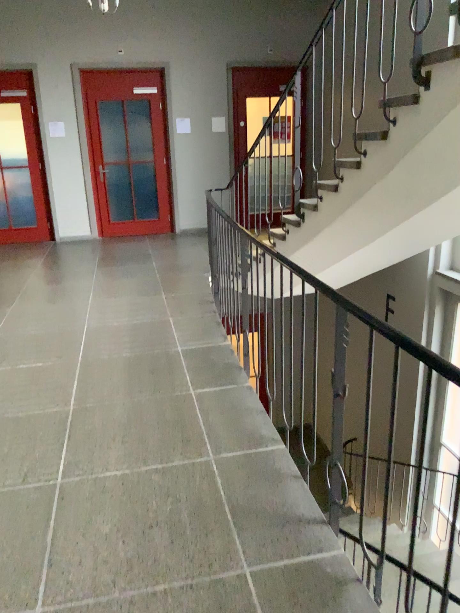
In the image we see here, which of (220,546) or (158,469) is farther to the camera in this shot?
(158,469)

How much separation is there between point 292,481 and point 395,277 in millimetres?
2885

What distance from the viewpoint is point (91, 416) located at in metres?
2.78

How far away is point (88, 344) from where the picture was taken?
380cm

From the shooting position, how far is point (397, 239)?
3727mm

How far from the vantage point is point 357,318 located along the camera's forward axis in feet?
5.67

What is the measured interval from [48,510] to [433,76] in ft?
8.15

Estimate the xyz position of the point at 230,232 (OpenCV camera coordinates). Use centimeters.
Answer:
(1, -44, 336)

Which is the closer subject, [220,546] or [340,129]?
[220,546]

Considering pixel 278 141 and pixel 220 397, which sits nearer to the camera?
pixel 220 397

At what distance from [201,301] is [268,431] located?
224 cm

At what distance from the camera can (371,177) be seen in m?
2.97

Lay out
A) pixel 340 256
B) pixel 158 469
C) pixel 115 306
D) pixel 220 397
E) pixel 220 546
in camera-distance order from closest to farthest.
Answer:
pixel 220 546
pixel 158 469
pixel 220 397
pixel 340 256
pixel 115 306

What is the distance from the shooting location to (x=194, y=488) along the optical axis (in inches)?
86.6

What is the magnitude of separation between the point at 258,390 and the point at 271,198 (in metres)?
1.98

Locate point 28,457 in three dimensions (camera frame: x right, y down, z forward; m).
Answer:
(-0.96, 0.75, 2.44)

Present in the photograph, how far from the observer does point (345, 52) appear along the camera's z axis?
9.97 feet

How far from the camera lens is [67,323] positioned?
13.9ft

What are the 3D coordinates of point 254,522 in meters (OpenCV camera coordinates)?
(0.10, 0.87, 1.99)

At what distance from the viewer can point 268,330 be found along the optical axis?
2.68 meters

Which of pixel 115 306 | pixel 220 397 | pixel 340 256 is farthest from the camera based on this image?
pixel 115 306

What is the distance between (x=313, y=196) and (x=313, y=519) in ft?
7.68

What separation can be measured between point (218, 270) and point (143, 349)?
2.61 ft
